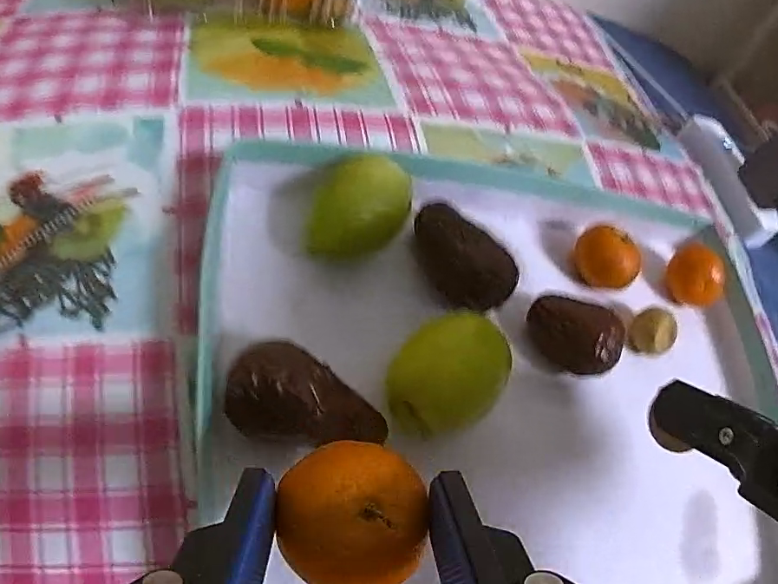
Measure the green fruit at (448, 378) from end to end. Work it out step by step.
Actual span ≈ 3.8 cm
Edge pixels: (434, 320), (461, 427)
Span in pixels = sqrt((461 - 434)^2 + (427 - 320)^2) = 110 px
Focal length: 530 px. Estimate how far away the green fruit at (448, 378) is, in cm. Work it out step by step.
Depth = focal length * actual span / span in pixels = 530 * 3.8 / 110 = 18.3 cm
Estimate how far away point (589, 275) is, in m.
0.244
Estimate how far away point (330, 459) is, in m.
0.121
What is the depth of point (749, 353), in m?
0.246
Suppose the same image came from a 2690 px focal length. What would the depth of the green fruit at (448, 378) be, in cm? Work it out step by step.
Depth = focal length * actual span / span in pixels = 2690 * 3.8 / 110 = 92.9 cm
